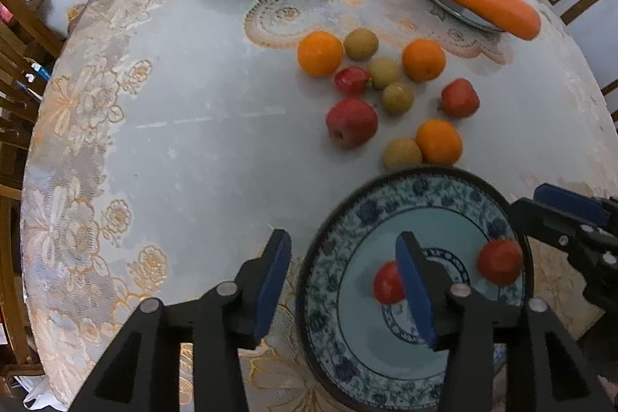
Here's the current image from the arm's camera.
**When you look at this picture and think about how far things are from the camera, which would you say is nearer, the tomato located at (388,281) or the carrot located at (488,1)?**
The tomato.

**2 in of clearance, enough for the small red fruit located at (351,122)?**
Yep.

